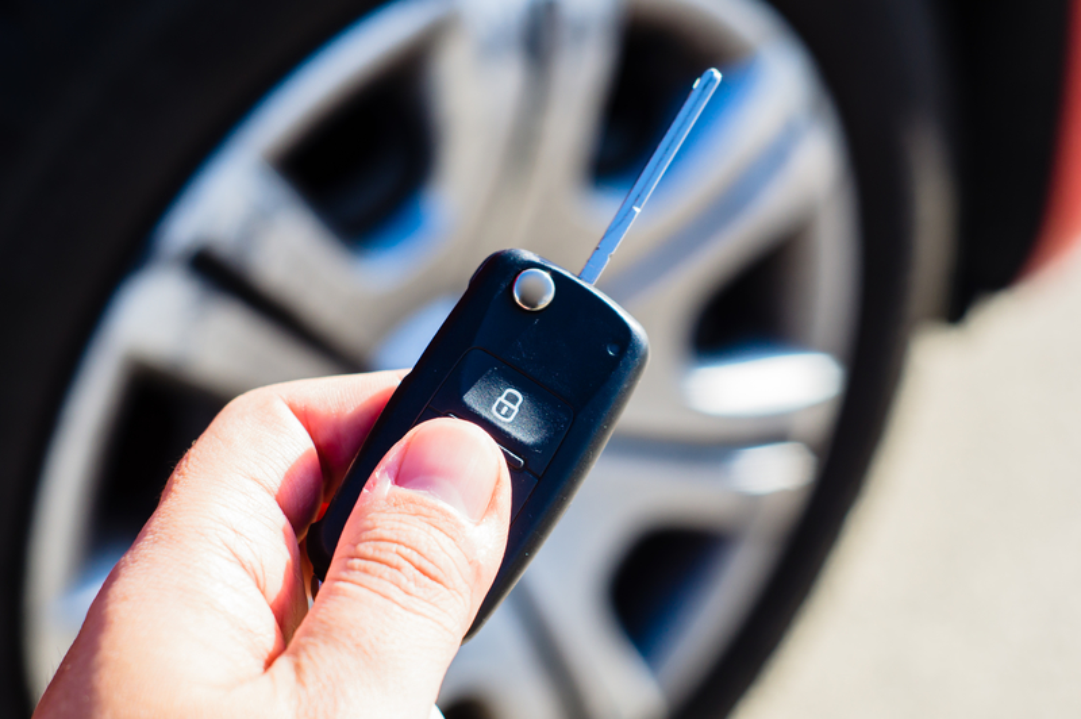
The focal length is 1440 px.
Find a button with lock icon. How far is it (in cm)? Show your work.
Location: (506, 407)
Edges: (451, 372), (561, 441)
Span in the image = √((561 - 451)² + (441 - 372)²) = 130 px
Actual span ≈ 2.4 cm
Distance from the camera = focal length × actual span / span in the image = 1440 × 2.4 / 130 = 26.6 cm
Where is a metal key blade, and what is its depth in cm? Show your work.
Location: (651, 173)
Edges: (584, 281), (716, 70)
Span in the image = √((716 - 584)² + (281 - 70)²) = 249 px
Actual span ≈ 4.5 cm
Distance from the camera = focal length × actual span / span in the image = 1440 × 4.5 / 249 = 26.0 cm
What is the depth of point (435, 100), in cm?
35.0
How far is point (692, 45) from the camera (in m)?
0.39
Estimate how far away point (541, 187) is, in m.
0.37
